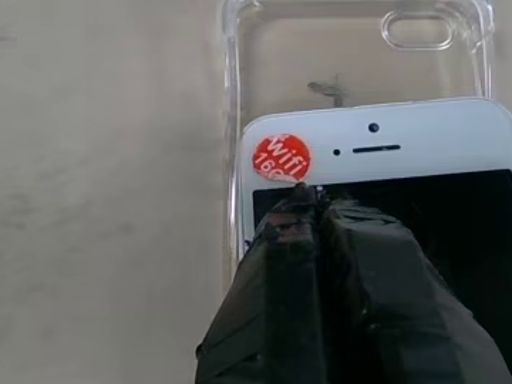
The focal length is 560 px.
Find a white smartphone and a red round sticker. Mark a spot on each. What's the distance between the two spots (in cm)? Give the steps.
White smartphone: at (440, 164), depth ~ 10.7 cm
Red round sticker: at (282, 157), depth ~ 10.6 cm
Gap across the image ~ 3.0 cm
Depth gap = 10.7 - 10.6 = 0.1 cm
Distance = sqrt(gap across the image**2 + depth gap**2) = sqrt(3.0**2 + 0.1**2) = 3.0 cm
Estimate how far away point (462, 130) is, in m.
0.109
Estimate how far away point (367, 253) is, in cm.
6.9
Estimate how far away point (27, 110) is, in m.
0.112
